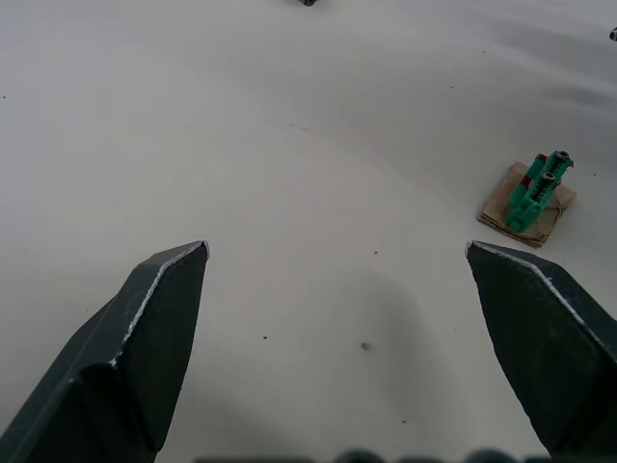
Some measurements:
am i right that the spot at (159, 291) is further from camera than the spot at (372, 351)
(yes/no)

no

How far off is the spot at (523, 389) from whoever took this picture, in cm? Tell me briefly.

The spot at (523, 389) sits about 7.5 cm away.

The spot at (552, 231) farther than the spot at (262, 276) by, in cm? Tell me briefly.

About 3.2 cm further away.

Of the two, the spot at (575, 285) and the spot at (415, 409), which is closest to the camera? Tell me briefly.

Should be the spot at (575, 285).

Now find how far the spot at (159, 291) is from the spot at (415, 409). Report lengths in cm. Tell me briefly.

~7.9 cm

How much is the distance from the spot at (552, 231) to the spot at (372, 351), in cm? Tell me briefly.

They're about 10.1 cm apart.

